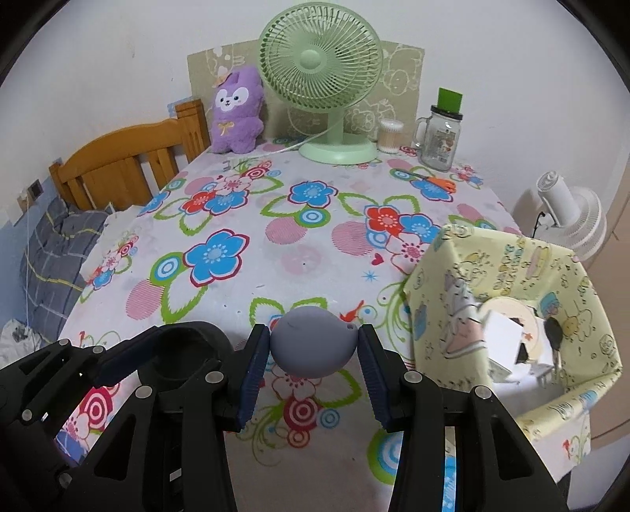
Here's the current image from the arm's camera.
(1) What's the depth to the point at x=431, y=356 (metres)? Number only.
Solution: 0.149
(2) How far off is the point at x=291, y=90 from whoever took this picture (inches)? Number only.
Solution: 12.9
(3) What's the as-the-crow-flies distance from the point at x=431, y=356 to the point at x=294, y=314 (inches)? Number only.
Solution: 4.1
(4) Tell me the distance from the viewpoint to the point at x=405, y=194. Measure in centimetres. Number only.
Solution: 37.0
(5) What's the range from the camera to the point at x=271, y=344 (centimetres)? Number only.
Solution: 11.7
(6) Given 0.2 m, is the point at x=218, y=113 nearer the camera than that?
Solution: nope
